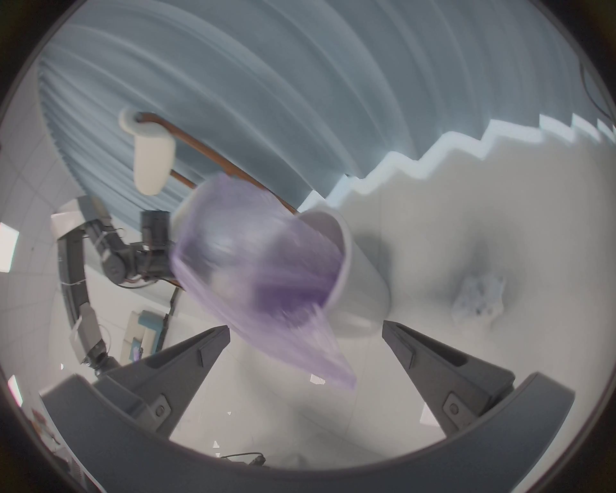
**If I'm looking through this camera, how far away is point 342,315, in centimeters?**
22.5 cm

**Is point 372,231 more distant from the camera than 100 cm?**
no

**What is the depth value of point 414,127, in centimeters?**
37.4 cm

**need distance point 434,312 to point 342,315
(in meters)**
0.216 m

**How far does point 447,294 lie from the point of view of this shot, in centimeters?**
27.1 cm

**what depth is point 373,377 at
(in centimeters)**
28.5 cm

